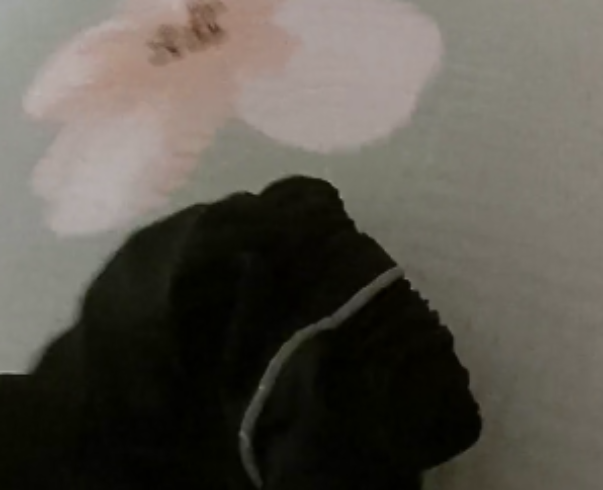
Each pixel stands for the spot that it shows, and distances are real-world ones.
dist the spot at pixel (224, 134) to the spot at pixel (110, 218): 5.3 centimetres
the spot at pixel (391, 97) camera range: 18.8 centimetres
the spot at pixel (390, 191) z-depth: 17.3 centimetres
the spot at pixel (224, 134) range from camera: 20.3 centimetres
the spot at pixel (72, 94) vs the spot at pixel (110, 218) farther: the spot at pixel (72, 94)
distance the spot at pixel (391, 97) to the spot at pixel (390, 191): 3.8 centimetres
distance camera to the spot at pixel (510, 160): 16.6 centimetres
